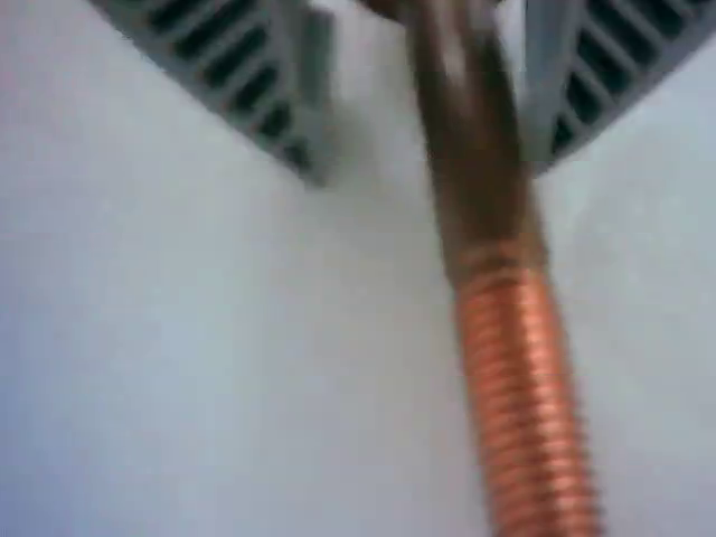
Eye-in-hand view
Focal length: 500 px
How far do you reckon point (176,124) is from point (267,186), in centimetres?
~2.6 centimetres.
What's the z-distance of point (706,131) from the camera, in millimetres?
~120 millimetres.
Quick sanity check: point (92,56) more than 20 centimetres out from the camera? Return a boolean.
False
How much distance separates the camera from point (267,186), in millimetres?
~126 millimetres.
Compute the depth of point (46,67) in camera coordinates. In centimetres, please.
~11.6 centimetres.
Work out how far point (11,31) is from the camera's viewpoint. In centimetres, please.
~11.2 centimetres.
